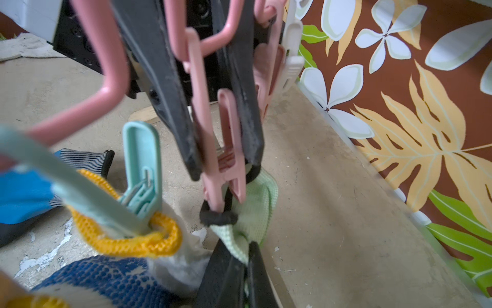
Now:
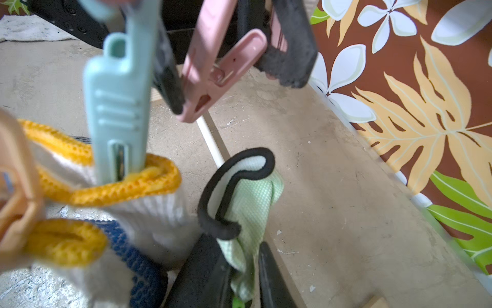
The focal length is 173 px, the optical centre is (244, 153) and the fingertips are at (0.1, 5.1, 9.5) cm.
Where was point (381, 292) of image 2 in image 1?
out of view
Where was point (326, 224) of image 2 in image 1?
[324, 242]
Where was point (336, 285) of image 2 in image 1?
[333, 305]
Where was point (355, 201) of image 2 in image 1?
[353, 218]
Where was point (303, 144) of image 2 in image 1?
[301, 160]
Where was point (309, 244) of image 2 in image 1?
[306, 262]
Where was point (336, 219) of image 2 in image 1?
[333, 237]
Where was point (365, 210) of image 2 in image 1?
[363, 228]
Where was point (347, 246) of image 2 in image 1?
[344, 264]
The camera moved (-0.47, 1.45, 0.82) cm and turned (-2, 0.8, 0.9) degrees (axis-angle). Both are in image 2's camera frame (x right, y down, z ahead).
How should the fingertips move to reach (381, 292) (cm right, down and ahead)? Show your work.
In image 1: out of view, so can't triangulate
Depth by eye: about 22.6 cm
Right of the camera: about 18.0 cm
Down from the camera: about 17.0 cm
From the fingertips = (right, down, depth) - fingertips = (18.0, 17.0, 22.6) - (0.1, 5.1, 9.5) = (17.9, 11.9, 13.1) cm
Would the fingertips close on that exact spot? no
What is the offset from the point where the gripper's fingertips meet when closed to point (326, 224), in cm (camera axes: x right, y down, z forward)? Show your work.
In image 1: (324, 242)
Lens distortion: small
Without the rotation = (324, 242) rotated by (2, -0.8, -0.9) degrees = (321, 233)
Shift in y = 233 - 224 = 9 px, too small to triangulate
Depth by eye: about 25.8 cm
Right of the camera: about 12.2 cm
Down from the camera: about 9.9 cm
From the fingertips = (right, down, depth) - fingertips = (12.2, 9.9, 25.8) - (0.1, 5.1, 9.5) = (12.1, 4.8, 16.3) cm
Would the fingertips close on that exact spot? no
